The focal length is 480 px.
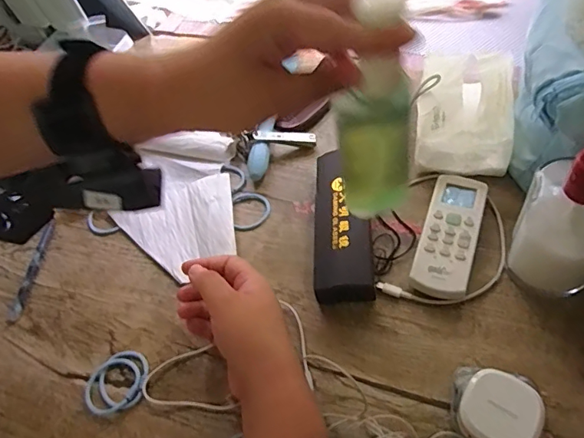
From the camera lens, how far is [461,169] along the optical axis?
1.588 feet

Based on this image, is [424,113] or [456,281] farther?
[424,113]

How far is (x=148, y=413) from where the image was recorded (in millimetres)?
403

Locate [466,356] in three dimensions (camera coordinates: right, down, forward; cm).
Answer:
(14.3, 11.2, 39.1)

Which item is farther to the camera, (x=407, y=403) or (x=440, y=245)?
(x=440, y=245)

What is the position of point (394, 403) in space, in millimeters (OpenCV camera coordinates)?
(82, 146, 380)

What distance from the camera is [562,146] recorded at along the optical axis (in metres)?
0.397

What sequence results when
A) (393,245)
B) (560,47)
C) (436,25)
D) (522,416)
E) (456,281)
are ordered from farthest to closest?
1. (436,25)
2. (393,245)
3. (456,281)
4. (560,47)
5. (522,416)

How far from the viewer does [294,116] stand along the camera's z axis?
1.880ft

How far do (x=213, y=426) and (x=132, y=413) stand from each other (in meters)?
0.072

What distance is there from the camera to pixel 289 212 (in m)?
0.502

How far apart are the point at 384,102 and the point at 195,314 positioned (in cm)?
23.3

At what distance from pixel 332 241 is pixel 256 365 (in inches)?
5.53

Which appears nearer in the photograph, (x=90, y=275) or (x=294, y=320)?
(x=294, y=320)

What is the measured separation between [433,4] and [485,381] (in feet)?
2.712

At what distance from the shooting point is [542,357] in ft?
1.273

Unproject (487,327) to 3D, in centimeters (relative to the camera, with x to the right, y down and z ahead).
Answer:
(16.6, 9.1, 40.4)

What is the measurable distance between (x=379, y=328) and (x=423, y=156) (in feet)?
0.598

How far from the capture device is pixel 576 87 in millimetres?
342

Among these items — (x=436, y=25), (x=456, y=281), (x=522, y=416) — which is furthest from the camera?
(x=436, y=25)

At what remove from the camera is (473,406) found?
329 millimetres

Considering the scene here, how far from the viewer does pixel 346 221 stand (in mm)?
442

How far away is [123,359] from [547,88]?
1.385ft
